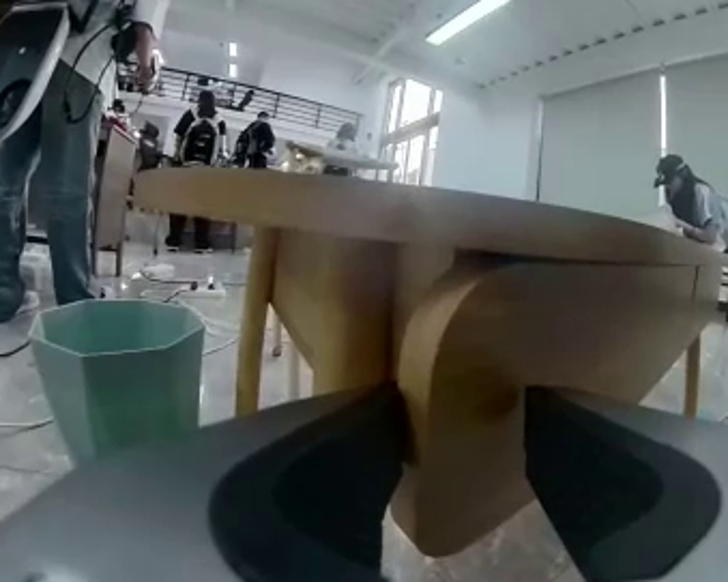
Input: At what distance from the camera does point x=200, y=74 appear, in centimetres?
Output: 693 cm
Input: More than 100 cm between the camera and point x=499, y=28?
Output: Yes
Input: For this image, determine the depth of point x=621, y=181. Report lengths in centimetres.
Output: 268 cm
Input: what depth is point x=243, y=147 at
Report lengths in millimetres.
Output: 4451 mm
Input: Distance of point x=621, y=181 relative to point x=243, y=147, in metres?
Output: 5.00 m
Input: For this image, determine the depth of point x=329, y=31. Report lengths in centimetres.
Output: 337 cm
